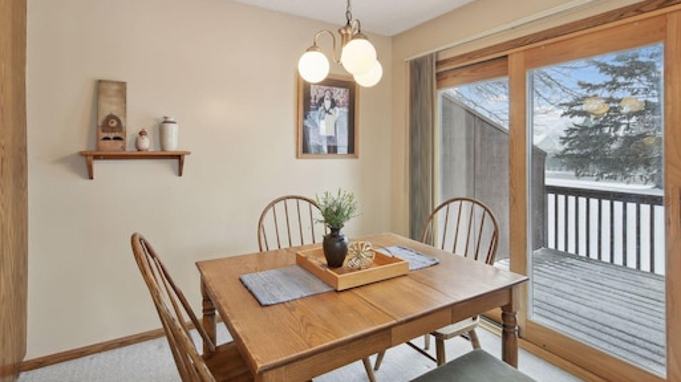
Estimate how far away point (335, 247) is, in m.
1.56
